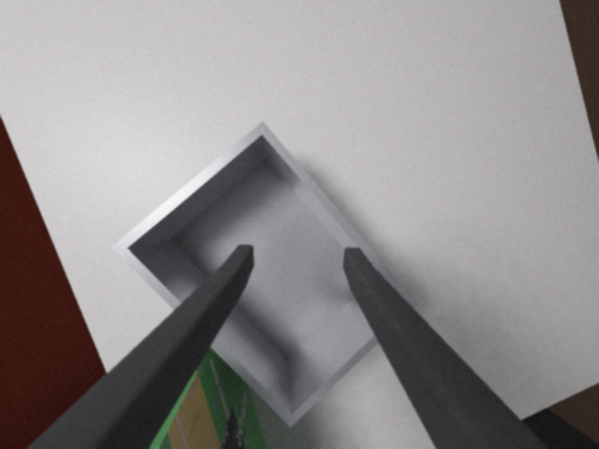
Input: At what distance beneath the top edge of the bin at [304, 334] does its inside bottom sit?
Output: 6.4 cm
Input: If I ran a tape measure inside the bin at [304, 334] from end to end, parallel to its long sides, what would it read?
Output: 16.8 cm
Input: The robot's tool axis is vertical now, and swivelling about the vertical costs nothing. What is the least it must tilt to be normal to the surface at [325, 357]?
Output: 90 degrees
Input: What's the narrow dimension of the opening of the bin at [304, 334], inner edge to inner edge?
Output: 12.0 cm
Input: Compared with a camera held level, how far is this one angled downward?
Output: 83 degrees
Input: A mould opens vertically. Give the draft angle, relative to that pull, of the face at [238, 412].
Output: 0 degrees
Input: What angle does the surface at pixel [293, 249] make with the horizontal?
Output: 0 degrees
